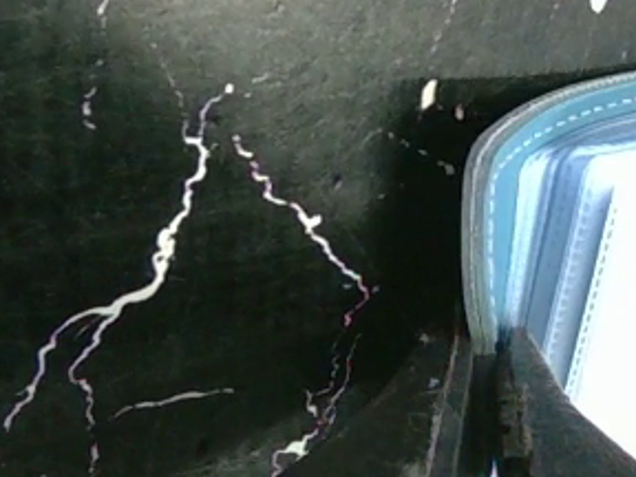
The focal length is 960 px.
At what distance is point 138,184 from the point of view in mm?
112

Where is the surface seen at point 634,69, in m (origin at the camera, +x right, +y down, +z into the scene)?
(0.048, -0.026, 0.140)

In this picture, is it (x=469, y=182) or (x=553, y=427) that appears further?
(x=469, y=182)

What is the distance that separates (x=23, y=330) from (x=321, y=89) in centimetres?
4.4

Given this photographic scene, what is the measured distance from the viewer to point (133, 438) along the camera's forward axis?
133 mm

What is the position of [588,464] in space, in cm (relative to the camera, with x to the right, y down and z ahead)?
(2.6, 2.1, 8.7)

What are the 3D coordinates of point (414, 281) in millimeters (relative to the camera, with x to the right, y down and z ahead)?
(15, 6, 144)

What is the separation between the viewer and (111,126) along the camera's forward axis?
0.351ft

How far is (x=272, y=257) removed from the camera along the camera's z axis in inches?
5.02

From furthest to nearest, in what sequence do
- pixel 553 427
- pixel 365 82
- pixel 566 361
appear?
pixel 566 361, pixel 365 82, pixel 553 427

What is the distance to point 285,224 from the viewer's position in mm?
126

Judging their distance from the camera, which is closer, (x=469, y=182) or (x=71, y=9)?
(x=71, y=9)

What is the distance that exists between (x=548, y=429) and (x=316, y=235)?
45 millimetres

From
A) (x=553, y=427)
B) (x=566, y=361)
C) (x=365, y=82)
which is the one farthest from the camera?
(x=566, y=361)

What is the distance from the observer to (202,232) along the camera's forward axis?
120mm

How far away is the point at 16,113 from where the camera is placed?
0.101 metres

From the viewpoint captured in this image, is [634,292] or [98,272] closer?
[98,272]

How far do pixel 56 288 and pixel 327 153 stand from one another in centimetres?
3.5

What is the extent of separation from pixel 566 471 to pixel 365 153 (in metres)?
0.054

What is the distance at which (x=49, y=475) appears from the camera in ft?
0.424

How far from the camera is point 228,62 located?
109 mm

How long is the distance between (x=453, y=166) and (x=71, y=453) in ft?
0.206

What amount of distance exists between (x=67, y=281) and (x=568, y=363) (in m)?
0.075
